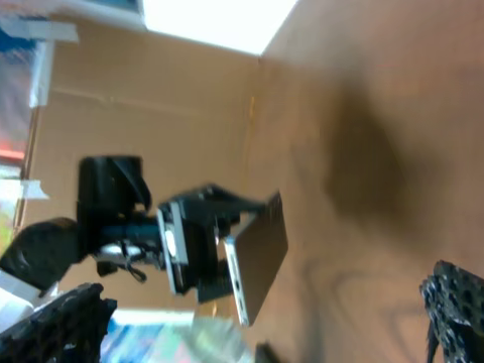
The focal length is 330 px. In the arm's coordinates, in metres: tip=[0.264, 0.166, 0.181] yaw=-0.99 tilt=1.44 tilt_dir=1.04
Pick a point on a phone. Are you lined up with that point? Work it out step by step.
Phone: at (260, 256)
Where the gripper would land, going straight down: right of the picture
Error right in the picture ≈ -0.172 m
Error up in the picture ≈ 0.099 m
Picture right, in the arm's axes = (cos(yaw), sin(yaw)) = (cos(-0.99), sin(-0.99)) = (0.549, -0.836)
Picture up, in the arm's axes = (-sin(yaw), cos(yaw)) = (0.836, 0.549)
Move = error right · picture right + error up · picture up = -0.172 · (0.549, -0.836) + 0.099 · (0.836, 0.549) = (-0.012, 0.198) m
Target = tip + move = (0.264, 0.166) + (-0.012, 0.198) = (0.252, 0.364) m
Length of the move = √((-0.012)² + 0.198²) = 0.198 m
Lined up (within 0.02 m)? 0.198 ≥ 0.02, so no
